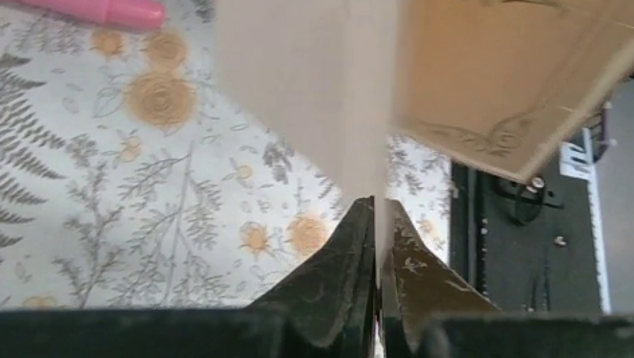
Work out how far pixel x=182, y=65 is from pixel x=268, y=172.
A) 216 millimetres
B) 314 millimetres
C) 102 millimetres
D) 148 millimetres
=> C) 102 millimetres
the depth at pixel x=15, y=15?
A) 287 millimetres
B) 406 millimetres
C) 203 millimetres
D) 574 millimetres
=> B) 406 millimetres
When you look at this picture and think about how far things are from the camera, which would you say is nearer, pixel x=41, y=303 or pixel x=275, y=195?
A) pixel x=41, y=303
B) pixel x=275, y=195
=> A) pixel x=41, y=303
